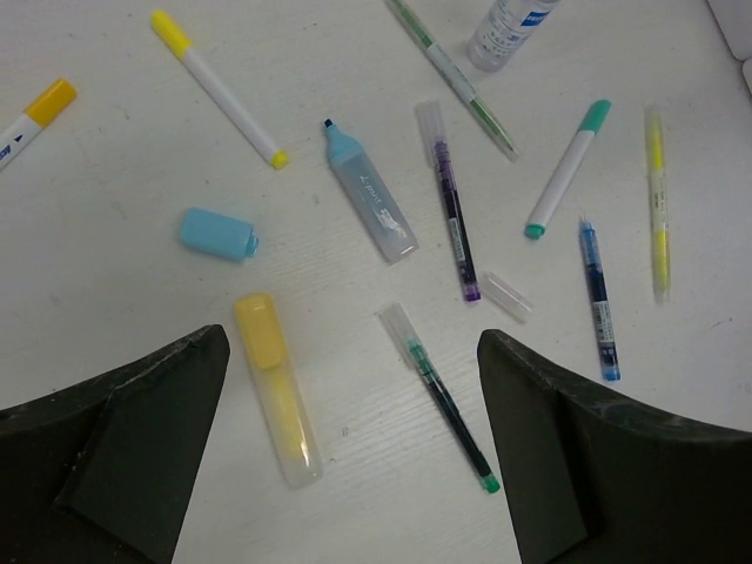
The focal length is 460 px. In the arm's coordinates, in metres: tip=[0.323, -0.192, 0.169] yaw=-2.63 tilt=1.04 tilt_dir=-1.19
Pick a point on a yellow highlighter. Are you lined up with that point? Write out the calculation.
Yellow highlighter: at (256, 317)
Where the gripper would land, going straight down: (308, 344)
Gap right in the image: about -0.033 m
Gap up in the image: about 0.015 m
Image right, in the arm's axes = (cos(yaw), sin(yaw)) = (cos(-2.63), sin(-2.63)) = (-0.872, -0.490)
Image up, in the arm's axes = (-sin(yaw), cos(yaw)) = (0.490, -0.872)
Move = gap right * image right + gap up * image up = -0.033 * (-0.872, -0.490) + 0.015 * (0.490, -0.872) = (0.036, 0.003) m
New position = tip + move = (0.323, -0.192) + (0.036, 0.003) = (0.359, -0.189) m
Distance to move = sqrt(0.036^2 + 0.003^2) = 0.036 m
Lined up (within 0.02 m)? 0.036 >= 0.02, so no
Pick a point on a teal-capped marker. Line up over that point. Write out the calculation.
Teal-capped marker: at (570, 163)
Where the gripper would land, going straight down: (308, 344)
Gap right in the image: about 0.188 m
Gap up in the image: about 0.132 m
Image right, in the arm's axes = (cos(yaw), sin(yaw)) = (cos(-2.63), sin(-2.63)) = (-0.872, -0.490)
Image up, in the arm's axes = (-sin(yaw), cos(yaw)) = (0.490, -0.872)
Move = gap right * image right + gap up * image up = 0.188 * (-0.872, -0.490) + 0.132 * (0.490, -0.872) = (-0.099, -0.207) m
New position = tip + move = (0.323, -0.192) + (-0.099, -0.207) = (0.224, -0.399) m
Distance to move = sqrt((-0.099)^2 + (-0.207)^2) = 0.229 m
Lined up to begin with (within 0.02 m)? 0.229 >= 0.02, so no
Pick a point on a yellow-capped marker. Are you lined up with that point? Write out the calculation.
Yellow-capped marker: at (166, 28)
Where the gripper would land, going straight down: (308, 344)
Gap right in the image: about -0.095 m
Gap up in the image: about 0.197 m
Image right, in the arm's axes = (cos(yaw), sin(yaw)) = (cos(-2.63), sin(-2.63)) = (-0.872, -0.490)
Image up, in the arm's axes = (-sin(yaw), cos(yaw)) = (0.490, -0.872)
Move = gap right * image right + gap up * image up = -0.095 * (-0.872, -0.490) + 0.197 * (0.490, -0.872) = (0.179, -0.125) m
New position = tip + move = (0.323, -0.192) + (0.179, -0.125) = (0.502, -0.317) m
Distance to move = sqrt(0.179^2 + (-0.125)^2) = 0.218 m
Lined up (within 0.02 m)? 0.218 >= 0.02, so no
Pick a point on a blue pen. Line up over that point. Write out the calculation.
Blue pen: at (593, 269)
Where the gripper would land, going straight down: (308, 344)
Gap right in the image: about 0.204 m
Gap up in the image: about 0.054 m
Image right, in the arm's axes = (cos(yaw), sin(yaw)) = (cos(-2.63), sin(-2.63)) = (-0.872, -0.490)
Image up, in the arm's axes = (-sin(yaw), cos(yaw)) = (0.490, -0.872)
Move = gap right * image right + gap up * image up = 0.204 * (-0.872, -0.490) + 0.054 * (0.490, -0.872) = (-0.151, -0.147) m
New position = tip + move = (0.323, -0.192) + (-0.151, -0.147) = (0.172, -0.339) m
Distance to move = sqrt((-0.151)^2 + (-0.147)^2) = 0.211 m
Lined up to begin with (within 0.02 m)? 0.211 >= 0.02, so no
